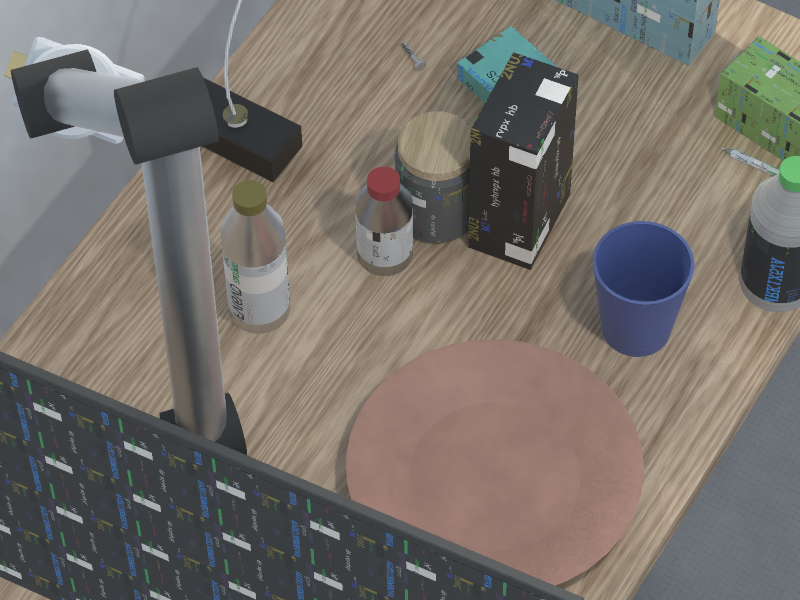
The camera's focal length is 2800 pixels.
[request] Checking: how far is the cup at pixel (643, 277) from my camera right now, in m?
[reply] 2.58
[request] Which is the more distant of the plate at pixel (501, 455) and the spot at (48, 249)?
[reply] spot at (48, 249)
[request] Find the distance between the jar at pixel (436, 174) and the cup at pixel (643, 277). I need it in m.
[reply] 0.21
